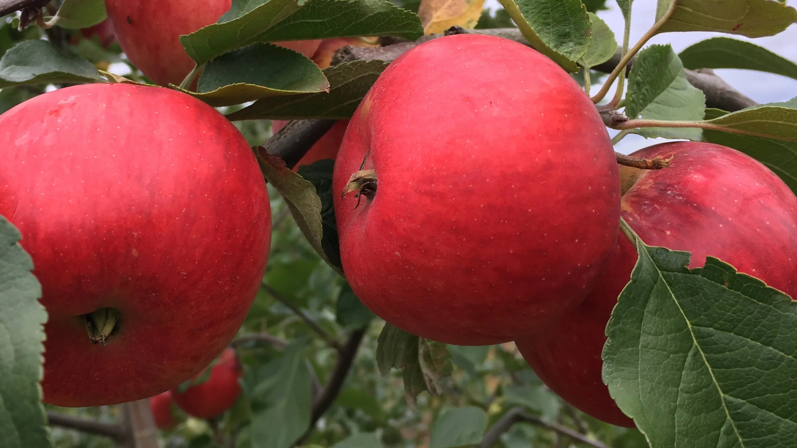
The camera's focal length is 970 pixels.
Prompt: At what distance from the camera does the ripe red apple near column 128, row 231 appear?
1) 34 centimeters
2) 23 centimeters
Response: 2

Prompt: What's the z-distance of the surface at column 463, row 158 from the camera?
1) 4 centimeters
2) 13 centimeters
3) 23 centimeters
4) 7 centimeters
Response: 3

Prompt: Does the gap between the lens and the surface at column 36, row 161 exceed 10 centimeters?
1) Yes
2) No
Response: 1

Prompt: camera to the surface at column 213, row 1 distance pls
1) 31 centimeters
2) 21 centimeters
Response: 1

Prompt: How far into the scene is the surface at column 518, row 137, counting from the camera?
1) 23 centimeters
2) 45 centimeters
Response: 1

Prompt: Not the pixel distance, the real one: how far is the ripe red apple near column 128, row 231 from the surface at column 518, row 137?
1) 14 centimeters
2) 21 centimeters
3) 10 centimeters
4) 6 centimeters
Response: 3

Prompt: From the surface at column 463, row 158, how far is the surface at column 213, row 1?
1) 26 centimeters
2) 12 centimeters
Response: 2

